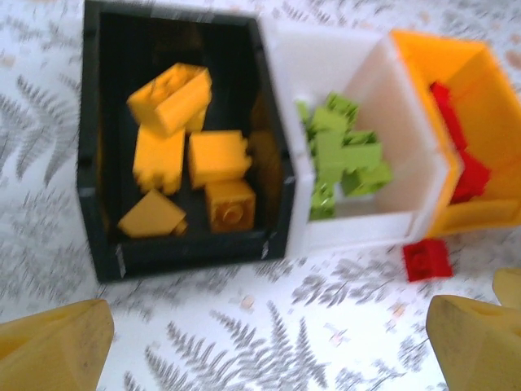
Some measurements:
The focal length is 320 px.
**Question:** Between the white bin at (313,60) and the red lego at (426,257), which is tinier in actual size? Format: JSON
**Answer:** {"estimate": "red lego"}

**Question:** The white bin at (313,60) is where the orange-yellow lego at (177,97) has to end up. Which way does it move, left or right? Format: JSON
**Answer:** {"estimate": "right"}

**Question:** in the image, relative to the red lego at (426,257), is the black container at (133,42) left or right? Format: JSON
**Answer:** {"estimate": "left"}

